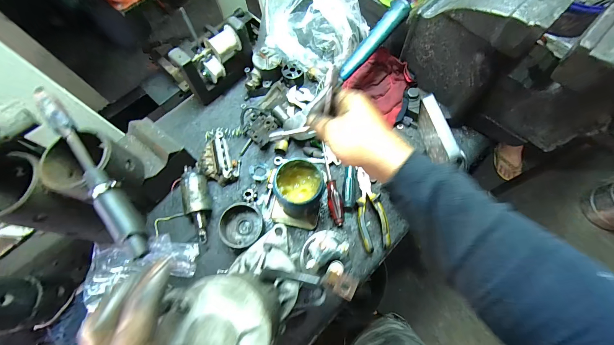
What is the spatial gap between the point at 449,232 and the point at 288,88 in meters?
0.51

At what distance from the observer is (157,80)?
861mm

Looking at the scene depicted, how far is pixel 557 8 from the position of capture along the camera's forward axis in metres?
0.33

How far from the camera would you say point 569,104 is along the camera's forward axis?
407 mm

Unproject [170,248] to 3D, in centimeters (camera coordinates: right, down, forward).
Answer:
(-25.9, 14.4, 49.7)

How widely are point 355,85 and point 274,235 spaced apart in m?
0.39

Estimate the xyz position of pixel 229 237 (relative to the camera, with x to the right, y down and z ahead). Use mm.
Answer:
(-152, 128, 512)

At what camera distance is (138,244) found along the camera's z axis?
0.29 m

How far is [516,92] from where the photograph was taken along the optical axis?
0.46 m

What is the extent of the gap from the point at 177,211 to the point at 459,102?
0.62 meters

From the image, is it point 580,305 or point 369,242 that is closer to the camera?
point 580,305

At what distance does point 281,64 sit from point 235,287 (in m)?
0.55

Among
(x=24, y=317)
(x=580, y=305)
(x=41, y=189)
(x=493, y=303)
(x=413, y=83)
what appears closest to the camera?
(x=580, y=305)

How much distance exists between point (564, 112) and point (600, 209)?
126.3 cm

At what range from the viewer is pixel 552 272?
8.16 inches

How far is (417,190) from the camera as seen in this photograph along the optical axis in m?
0.25

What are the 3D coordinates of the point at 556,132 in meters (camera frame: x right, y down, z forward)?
(0.435, -0.069, 0.454)

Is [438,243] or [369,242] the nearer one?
[438,243]

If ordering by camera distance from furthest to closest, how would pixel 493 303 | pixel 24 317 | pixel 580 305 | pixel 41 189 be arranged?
pixel 24 317 → pixel 41 189 → pixel 493 303 → pixel 580 305

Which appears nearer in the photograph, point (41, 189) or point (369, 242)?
point (41, 189)

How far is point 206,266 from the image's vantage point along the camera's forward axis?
1.641 feet

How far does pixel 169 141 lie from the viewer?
0.51 m

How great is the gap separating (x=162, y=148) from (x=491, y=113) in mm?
642
